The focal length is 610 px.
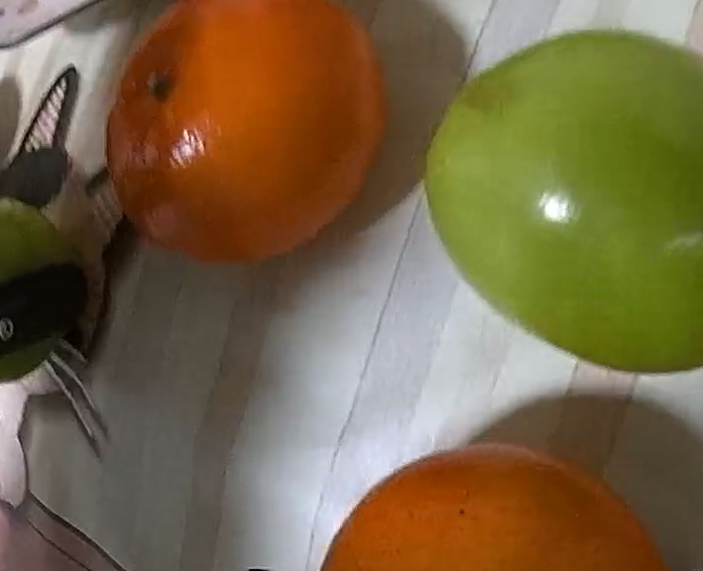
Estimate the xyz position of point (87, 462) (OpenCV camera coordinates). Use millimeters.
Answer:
(-91, 54, 188)

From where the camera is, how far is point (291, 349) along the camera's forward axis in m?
0.153

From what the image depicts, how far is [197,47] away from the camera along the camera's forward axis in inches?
4.61

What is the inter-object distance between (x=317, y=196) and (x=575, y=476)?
0.076m

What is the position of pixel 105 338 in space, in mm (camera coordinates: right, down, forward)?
(-79, 13, 186)

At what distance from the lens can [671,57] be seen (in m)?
0.082

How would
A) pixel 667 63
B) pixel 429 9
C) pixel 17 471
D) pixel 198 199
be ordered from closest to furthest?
1. pixel 667 63
2. pixel 198 199
3. pixel 429 9
4. pixel 17 471

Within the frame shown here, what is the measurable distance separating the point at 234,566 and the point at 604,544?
0.111 m

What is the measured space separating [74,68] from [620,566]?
23.9cm

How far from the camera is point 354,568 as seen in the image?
9.2 cm

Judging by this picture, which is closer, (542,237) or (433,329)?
(542,237)

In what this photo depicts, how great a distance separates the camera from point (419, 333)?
0.138 m

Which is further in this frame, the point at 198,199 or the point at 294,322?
the point at 294,322

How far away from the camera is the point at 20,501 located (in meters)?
0.208

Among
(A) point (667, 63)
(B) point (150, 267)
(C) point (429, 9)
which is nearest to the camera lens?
(A) point (667, 63)

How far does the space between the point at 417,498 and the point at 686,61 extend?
83 mm

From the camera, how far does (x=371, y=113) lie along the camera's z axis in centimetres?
13.1

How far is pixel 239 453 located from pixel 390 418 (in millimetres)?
46

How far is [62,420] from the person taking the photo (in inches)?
7.68

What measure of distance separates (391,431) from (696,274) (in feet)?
0.265

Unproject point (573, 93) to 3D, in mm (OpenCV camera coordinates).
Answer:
(31, -29, 83)

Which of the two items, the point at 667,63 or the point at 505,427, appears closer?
the point at 667,63

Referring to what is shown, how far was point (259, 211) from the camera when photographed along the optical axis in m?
0.126
